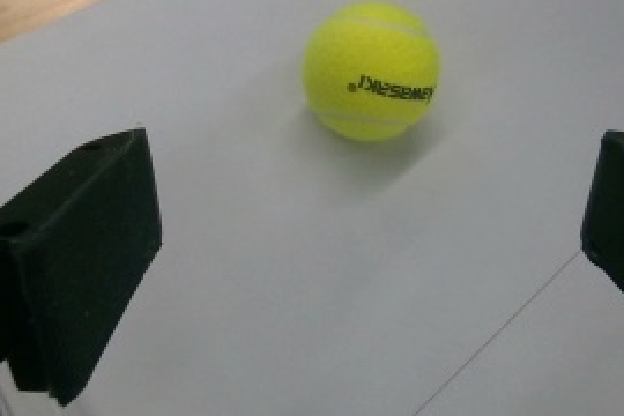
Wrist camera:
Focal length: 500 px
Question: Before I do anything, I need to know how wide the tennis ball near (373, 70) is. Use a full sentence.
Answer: From the image, the width of the tennis ball near (373, 70) is estimated at 6.3 cm.

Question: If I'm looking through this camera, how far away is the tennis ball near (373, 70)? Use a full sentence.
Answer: The camera sees the tennis ball near (373, 70) at a depth of 21.6 cm.

